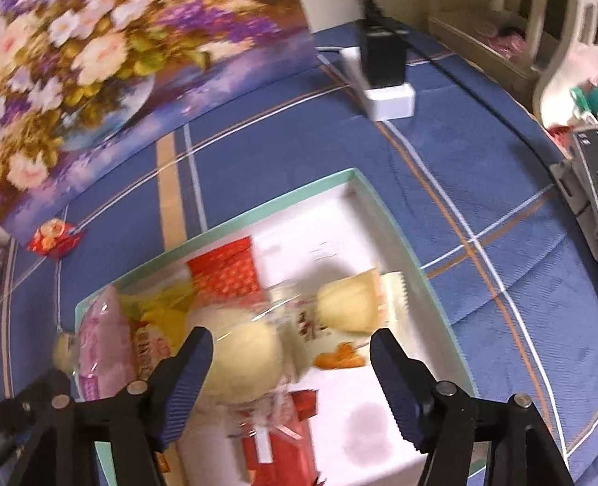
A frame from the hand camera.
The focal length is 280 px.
**Depth-wise, which is further back, the round bun at <242, 360> or the black adapter at <384, 65>?**
the black adapter

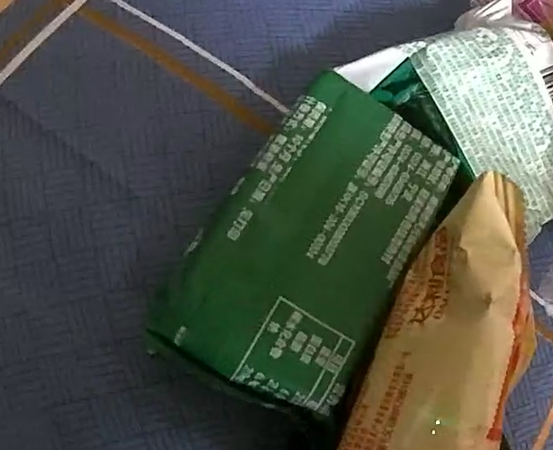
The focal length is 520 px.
**Depth-wise, which is further back, the green packet at <302, 251> or the tan snack packet at <428, 435>?**
the green packet

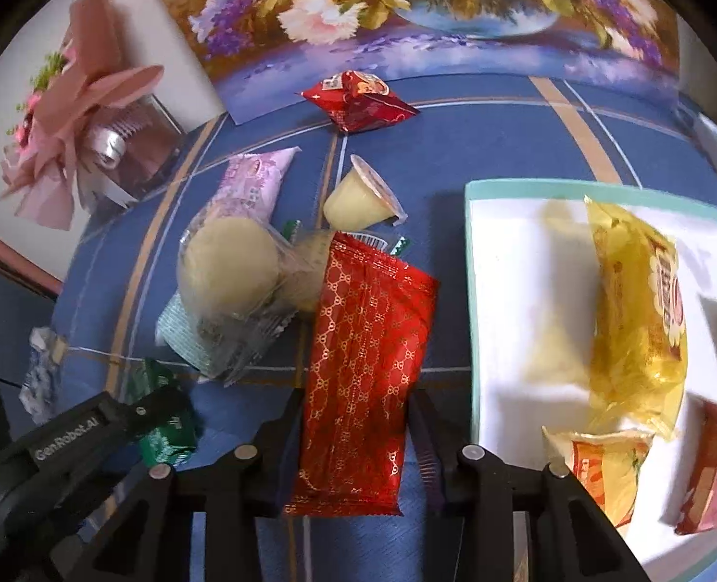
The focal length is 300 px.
**Depth-wise, which is further back, the red gold-patterned packet at <367, 360> or the spot at <283, 173>?**
the spot at <283, 173>

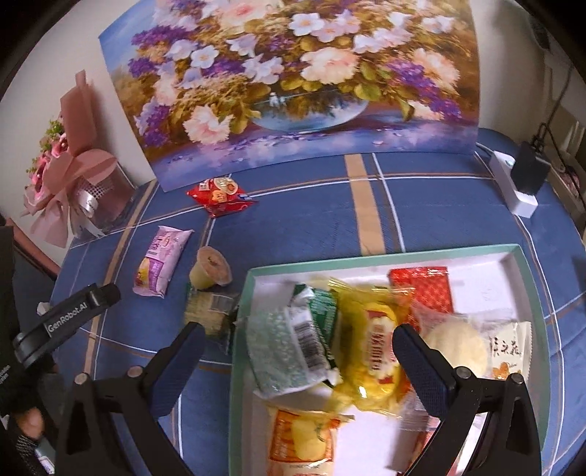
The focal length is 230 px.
**Depth-wise, which is further back, the green packet at <289, 336> or the spot at <307, 144>?**
the spot at <307, 144>

